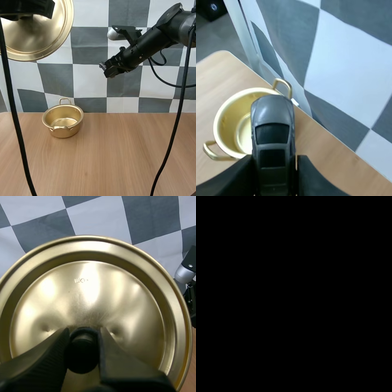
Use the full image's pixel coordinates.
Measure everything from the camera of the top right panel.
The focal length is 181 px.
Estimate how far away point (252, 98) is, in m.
0.421
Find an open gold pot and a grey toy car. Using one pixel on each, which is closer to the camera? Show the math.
Open gold pot: pixel (230, 126), depth ≈ 41.2 cm
Grey toy car: pixel (271, 139), depth ≈ 10.4 cm
Comparison: 10.4 < 41.2
Answer: grey toy car
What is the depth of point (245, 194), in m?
0.095
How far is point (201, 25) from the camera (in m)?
2.196
